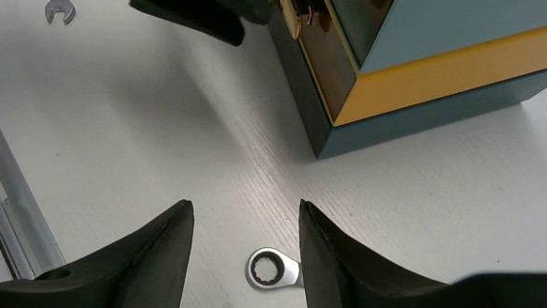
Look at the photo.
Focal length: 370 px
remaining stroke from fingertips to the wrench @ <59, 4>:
308 millimeters
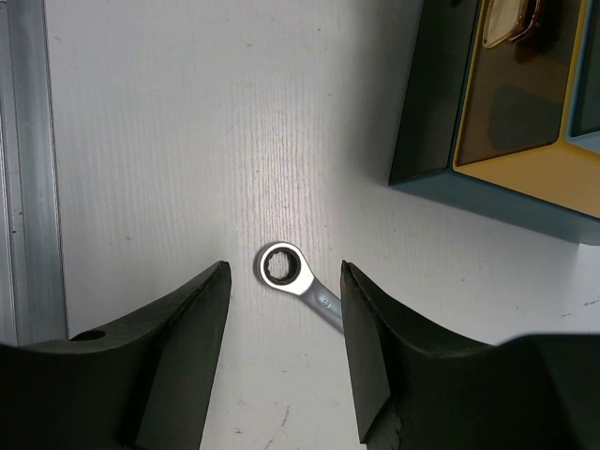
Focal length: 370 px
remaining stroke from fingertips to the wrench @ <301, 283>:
64 millimeters
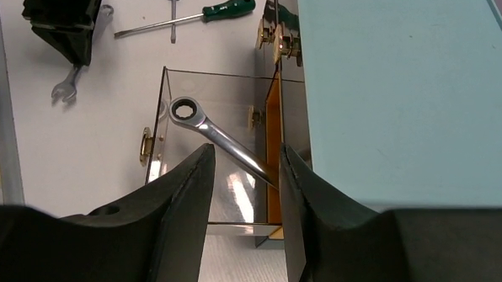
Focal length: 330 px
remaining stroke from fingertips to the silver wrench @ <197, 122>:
150 millimeters
